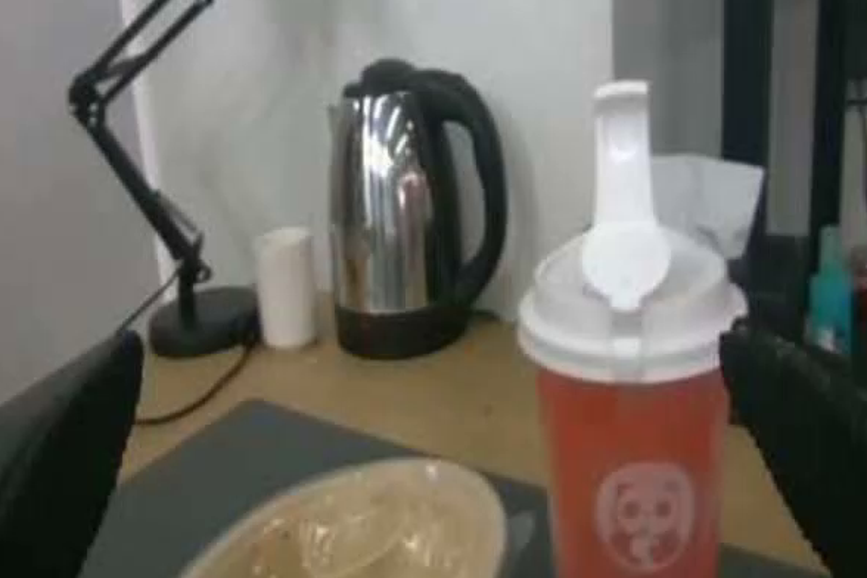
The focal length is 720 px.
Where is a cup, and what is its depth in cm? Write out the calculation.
Pixel: (283, 251)
Endpoints: (257, 289), (314, 287)
Size in pixels = sqrt((314 - 257)^2 + (289 - 287)^2) = 57 px
Actual size: about 6.6 cm
Depth = focal length * actual size / size in pixels = 720 * 6.6 / 57 = 83.4 cm
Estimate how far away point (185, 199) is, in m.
1.221
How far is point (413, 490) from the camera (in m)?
0.436
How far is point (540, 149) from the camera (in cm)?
77.6
